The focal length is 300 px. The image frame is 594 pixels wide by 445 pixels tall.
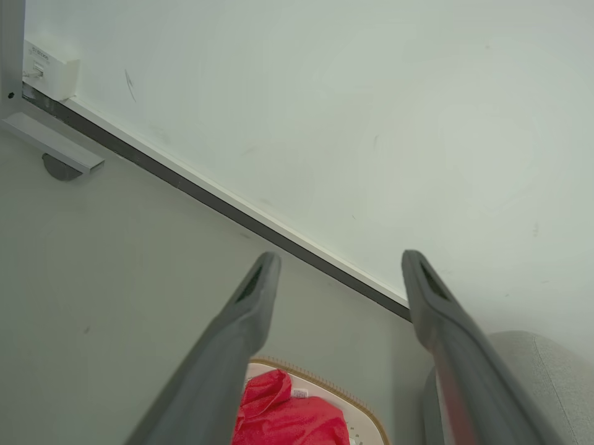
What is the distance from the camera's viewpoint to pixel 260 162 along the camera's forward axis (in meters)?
0.698

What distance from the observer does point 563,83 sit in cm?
47.5

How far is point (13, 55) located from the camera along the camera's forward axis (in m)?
0.525

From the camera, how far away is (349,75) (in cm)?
55.7

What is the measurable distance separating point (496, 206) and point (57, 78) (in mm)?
947

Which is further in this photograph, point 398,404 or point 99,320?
point 398,404

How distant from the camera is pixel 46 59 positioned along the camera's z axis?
2.031ft

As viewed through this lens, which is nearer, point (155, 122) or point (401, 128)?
point (401, 128)

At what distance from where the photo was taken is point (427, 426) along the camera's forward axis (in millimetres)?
595

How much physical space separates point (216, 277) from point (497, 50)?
26.87 inches

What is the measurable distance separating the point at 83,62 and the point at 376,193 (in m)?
0.662

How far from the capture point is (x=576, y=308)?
73.0 centimetres

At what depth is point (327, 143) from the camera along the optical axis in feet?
2.094

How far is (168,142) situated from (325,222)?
1.311 feet

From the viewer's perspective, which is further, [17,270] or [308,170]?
[308,170]

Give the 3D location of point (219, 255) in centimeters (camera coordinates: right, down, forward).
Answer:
(-17.2, 7.6, 71.1)

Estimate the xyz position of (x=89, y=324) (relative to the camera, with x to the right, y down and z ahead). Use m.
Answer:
(-0.322, 0.159, 0.495)

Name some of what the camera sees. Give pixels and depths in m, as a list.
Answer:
- seat (562, 383): 0.438 m
- clothing (285, 413): 0.414 m
